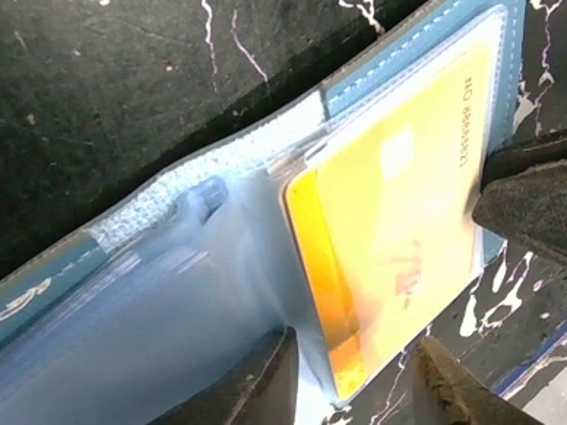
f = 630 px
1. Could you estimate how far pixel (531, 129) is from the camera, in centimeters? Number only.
17.6
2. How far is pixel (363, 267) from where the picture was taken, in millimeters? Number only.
144
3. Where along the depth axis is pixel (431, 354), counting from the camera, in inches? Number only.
4.7
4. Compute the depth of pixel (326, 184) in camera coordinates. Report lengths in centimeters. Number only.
12.1
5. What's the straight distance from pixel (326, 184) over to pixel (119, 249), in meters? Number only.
0.039
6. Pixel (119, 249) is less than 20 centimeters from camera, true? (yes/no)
yes
